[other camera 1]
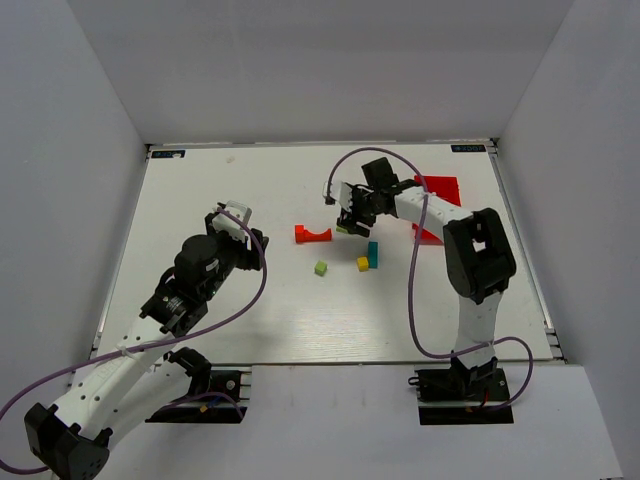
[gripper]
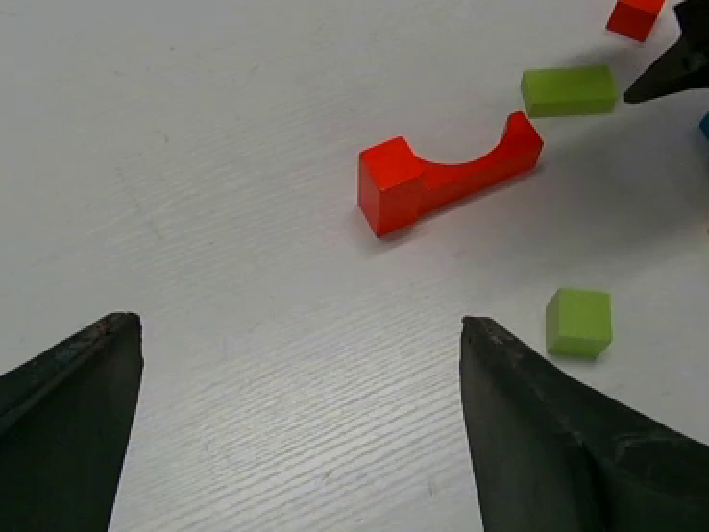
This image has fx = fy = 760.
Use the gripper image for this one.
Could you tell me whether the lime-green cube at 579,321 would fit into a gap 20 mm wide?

Nope.

